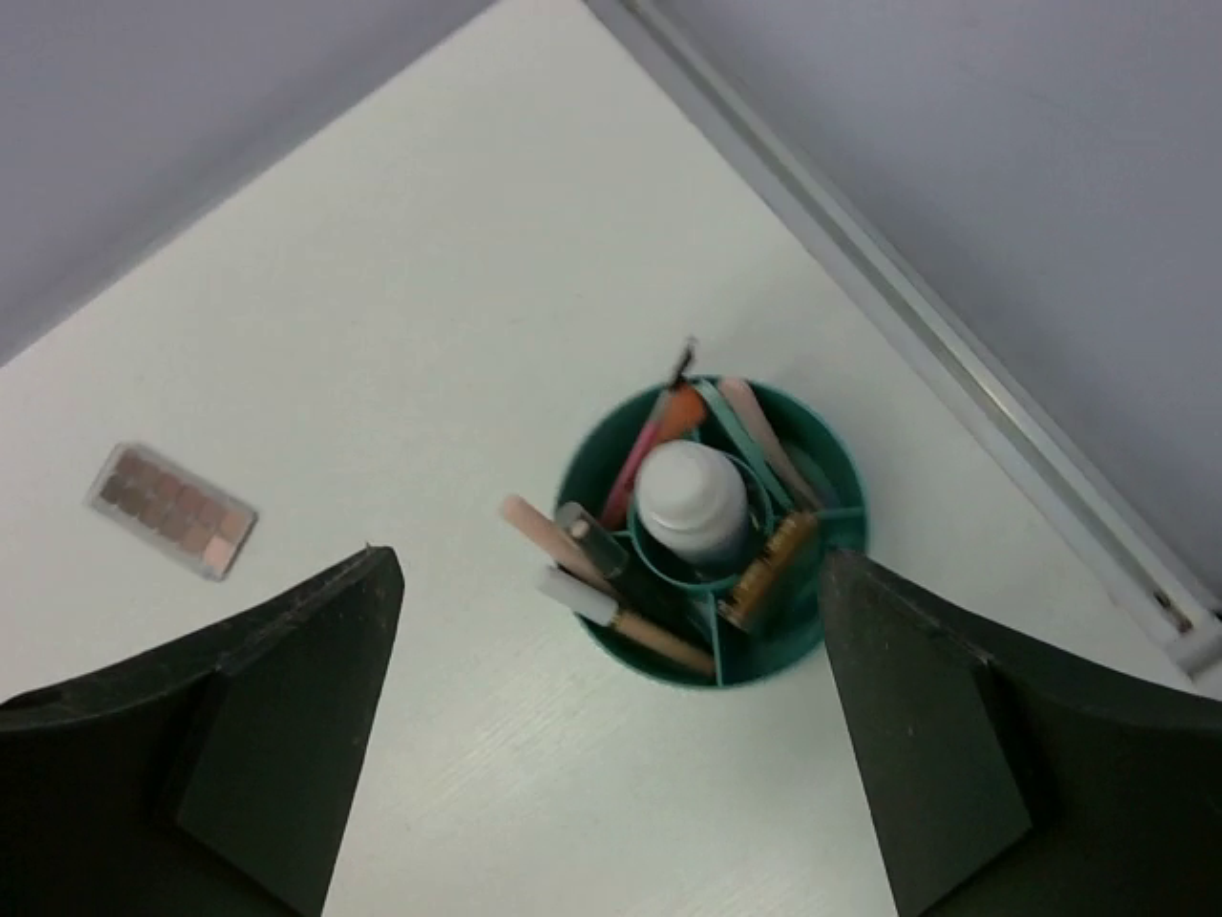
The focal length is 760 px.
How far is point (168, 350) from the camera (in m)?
0.557
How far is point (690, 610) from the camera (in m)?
0.371
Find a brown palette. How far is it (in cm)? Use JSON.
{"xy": [159, 501], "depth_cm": 52.5}
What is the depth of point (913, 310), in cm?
46.4
